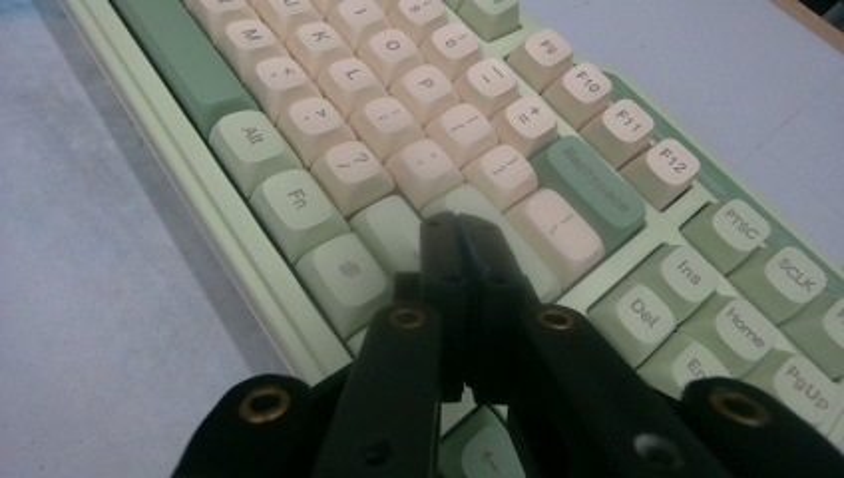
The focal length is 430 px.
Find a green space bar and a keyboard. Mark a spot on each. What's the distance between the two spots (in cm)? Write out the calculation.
Green space bar: at (210, 92), depth ≈ 12.1 cm
Keyboard: at (341, 118), depth ≈ 12.6 cm
Gap in the image plane ≈ 3.7 cm
Depth gap = 12.6 - 12.1 = 0.5 cm
Distance = √(gap in the image plane² + depth gap²) = √(3.7² + 0.5²) = 3.7 cm
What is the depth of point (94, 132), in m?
0.14
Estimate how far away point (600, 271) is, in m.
0.12
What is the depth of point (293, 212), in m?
0.11
